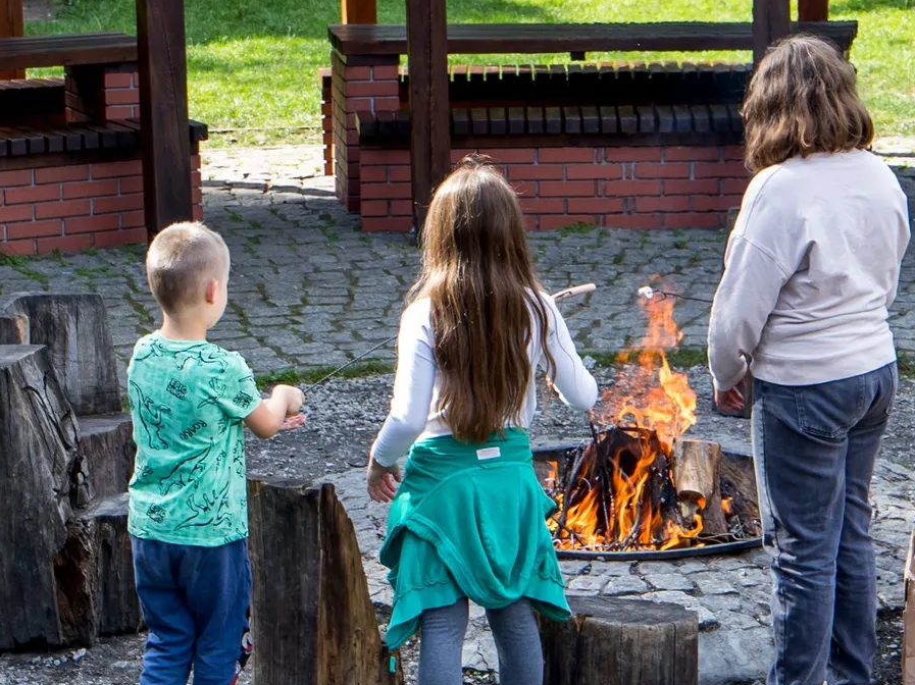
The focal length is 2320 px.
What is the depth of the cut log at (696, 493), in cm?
627.7
